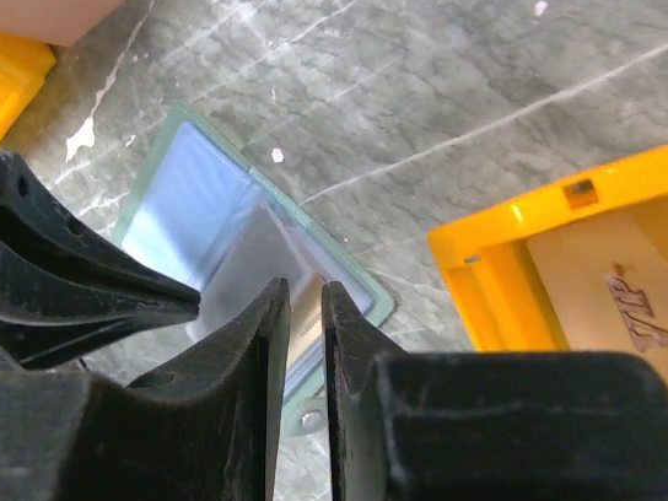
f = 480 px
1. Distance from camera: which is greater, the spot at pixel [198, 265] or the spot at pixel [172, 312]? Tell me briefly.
Looks like the spot at pixel [198, 265].
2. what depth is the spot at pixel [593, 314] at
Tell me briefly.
7.1 inches.
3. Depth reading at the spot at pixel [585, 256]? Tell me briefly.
Maybe 7.0 inches.
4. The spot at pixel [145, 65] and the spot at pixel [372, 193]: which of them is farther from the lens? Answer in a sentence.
The spot at pixel [145, 65] sits farther back.
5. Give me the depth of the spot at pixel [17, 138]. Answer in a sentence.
The depth is 13.1 inches.
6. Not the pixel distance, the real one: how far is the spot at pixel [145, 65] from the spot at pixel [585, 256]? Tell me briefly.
roughly 9.7 inches
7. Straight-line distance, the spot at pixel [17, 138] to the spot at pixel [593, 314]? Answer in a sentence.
My estimate is 14.6 inches.
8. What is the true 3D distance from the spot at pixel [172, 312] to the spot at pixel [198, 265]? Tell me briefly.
About 2.0 inches, straight-line.
